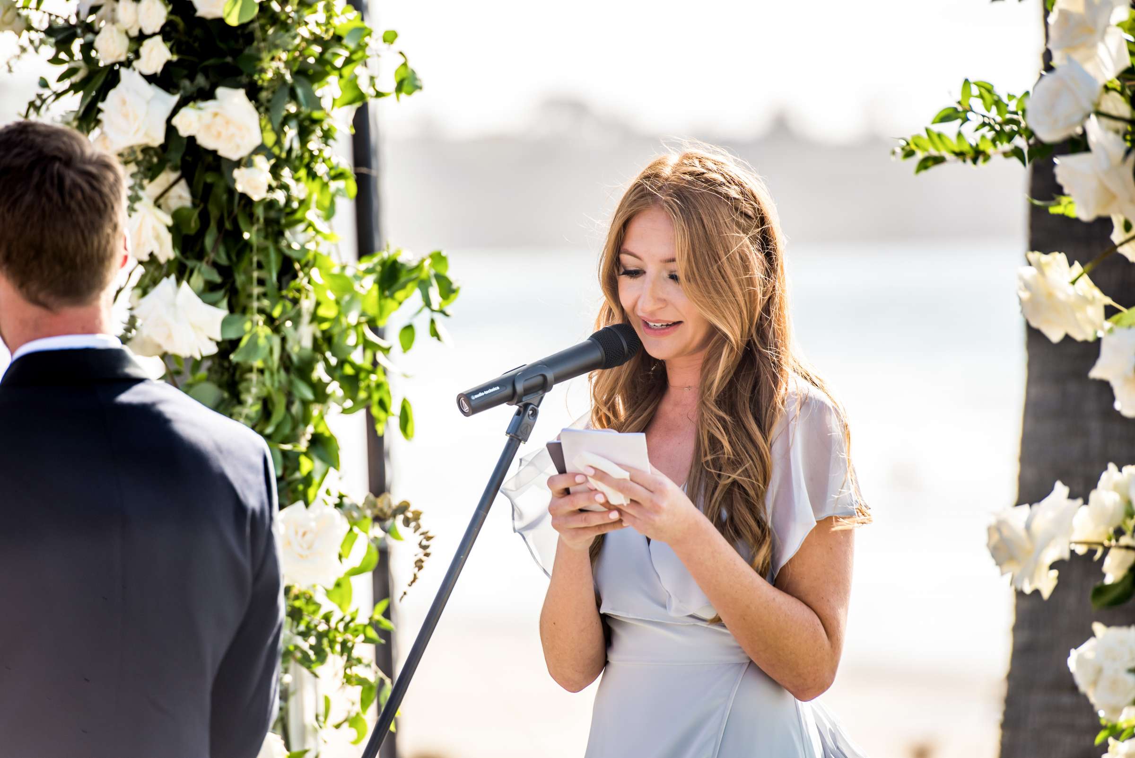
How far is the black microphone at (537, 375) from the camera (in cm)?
411.7
